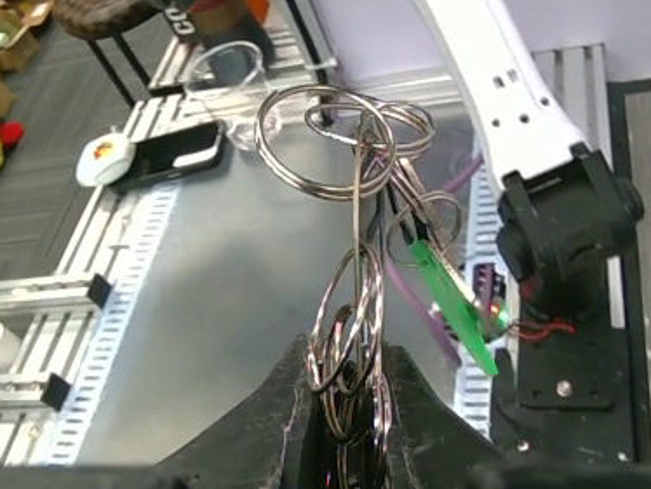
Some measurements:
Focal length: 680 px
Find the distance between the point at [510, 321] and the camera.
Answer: around 0.540 meters
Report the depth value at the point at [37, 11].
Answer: around 3.127 meters
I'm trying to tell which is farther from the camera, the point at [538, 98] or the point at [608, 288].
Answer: the point at [608, 288]
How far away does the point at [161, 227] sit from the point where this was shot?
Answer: around 0.765 meters
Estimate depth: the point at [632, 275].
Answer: around 0.533 meters
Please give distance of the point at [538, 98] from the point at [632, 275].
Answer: around 0.185 meters
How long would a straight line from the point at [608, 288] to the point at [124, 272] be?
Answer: around 0.487 meters
